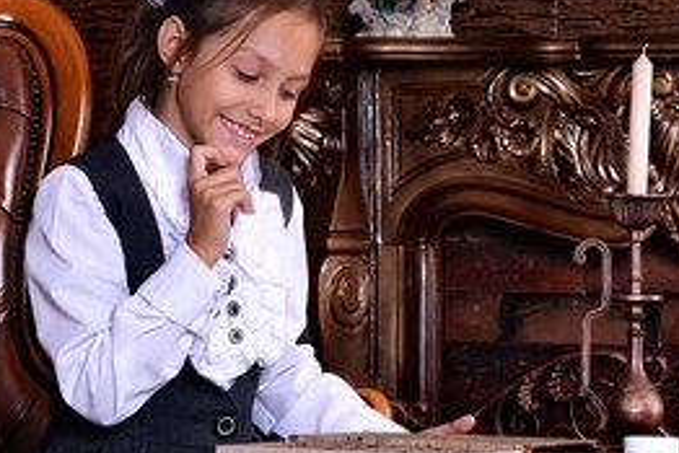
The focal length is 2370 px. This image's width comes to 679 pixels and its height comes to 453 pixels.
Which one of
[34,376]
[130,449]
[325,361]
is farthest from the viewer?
[325,361]

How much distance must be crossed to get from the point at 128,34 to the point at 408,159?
1258 millimetres

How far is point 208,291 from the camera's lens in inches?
105

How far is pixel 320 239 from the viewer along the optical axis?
13.9 ft

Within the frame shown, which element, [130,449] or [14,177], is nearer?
[130,449]

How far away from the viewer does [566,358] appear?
13.5 feet

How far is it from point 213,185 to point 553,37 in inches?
58.9

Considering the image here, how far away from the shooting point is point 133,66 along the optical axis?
118 inches

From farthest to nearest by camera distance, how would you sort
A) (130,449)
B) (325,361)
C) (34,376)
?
(325,361), (34,376), (130,449)

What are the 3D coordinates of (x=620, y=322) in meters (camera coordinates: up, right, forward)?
(-0.17, 0.49, 4.13)

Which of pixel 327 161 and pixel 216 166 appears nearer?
pixel 216 166

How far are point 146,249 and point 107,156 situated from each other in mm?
133

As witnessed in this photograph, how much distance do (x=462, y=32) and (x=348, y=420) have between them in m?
1.54

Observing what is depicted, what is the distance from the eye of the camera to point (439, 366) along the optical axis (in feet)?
13.9

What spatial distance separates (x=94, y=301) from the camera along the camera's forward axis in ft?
8.97

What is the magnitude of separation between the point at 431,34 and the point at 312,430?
1423 millimetres

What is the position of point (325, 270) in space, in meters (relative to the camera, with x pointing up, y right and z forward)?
(-0.08, -0.03, 4.22)

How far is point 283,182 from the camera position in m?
3.09

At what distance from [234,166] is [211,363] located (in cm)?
24

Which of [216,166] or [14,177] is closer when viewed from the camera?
[216,166]

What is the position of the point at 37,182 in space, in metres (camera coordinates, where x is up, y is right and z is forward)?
(0.06, -0.43, 3.42)

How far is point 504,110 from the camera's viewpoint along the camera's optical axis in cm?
415

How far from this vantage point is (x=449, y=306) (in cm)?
428
